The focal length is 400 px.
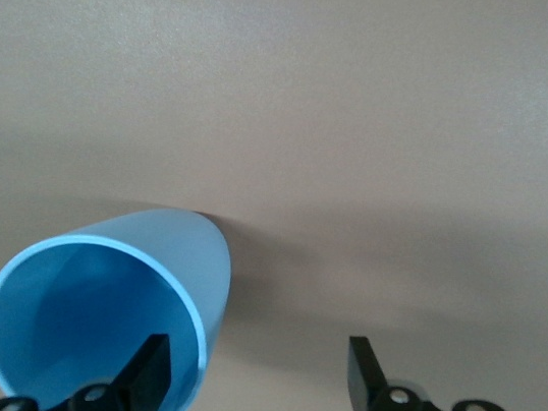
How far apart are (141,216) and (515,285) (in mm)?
211

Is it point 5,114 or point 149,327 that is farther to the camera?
point 5,114

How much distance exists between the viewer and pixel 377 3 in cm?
20.1

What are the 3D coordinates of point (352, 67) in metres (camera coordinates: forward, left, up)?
(0.208, -0.042, 0.073)

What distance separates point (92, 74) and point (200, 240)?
0.118 m

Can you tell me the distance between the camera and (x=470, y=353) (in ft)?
0.765

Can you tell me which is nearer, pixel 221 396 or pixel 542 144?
pixel 542 144

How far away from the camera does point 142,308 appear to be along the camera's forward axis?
0.214 metres

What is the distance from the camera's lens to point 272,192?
224 mm

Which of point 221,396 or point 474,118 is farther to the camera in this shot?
point 221,396

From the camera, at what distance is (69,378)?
0.158 m

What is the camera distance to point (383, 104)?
0.210m

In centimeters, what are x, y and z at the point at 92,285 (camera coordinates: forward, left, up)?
(18.9, 8.6, -3.8)

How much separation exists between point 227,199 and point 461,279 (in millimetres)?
144

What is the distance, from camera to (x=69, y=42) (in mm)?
217

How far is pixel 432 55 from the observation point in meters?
0.204

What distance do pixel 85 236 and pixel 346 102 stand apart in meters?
0.146

